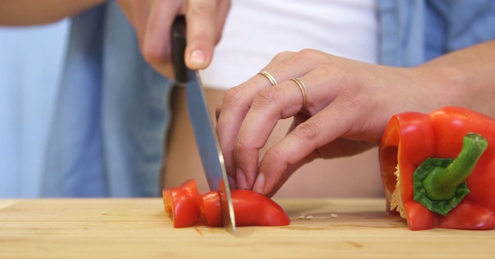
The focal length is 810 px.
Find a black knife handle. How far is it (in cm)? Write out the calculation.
Pixel: (179, 48)
Edges: (178, 16), (180, 82)
Apparent size = sqrt((180 - 178)^2 + (82 - 16)^2) = 66 px
Actual size ≈ 5.0 cm
Depth = focal length * actual size / apparent size = 810 * 5.0 / 66 = 61.4 cm
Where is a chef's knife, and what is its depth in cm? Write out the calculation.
Pixel: (201, 123)
Edges: (176, 18), (232, 231)
Apparent size = sqrt((232 - 176)^2 + (231 - 18)^2) = 220 px
Actual size ≈ 14.6 cm
Depth = focal length * actual size / apparent size = 810 * 14.6 / 220 = 53.8 cm
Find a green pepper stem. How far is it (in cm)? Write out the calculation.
Pixel: (455, 170)
Edges: (429, 197), (484, 137)
Apparent size = sqrt((484 - 429)^2 + (197 - 137)^2) = 81 px
Actual size ≈ 4.6 cm
Depth = focal length * actual size / apparent size = 810 * 4.6 / 81 = 46.0 cm
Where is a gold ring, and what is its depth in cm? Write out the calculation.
Pixel: (302, 91)
Edges: (297, 78), (305, 106)
Apparent size = sqrt((305 - 297)^2 + (106 - 78)^2) = 29 px
Actual size ≈ 1.8 cm
Depth = focal length * actual size / apparent size = 810 * 1.8 / 29 = 50.3 cm
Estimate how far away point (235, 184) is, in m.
0.508
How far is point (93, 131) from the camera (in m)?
0.820
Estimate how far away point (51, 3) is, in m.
0.738
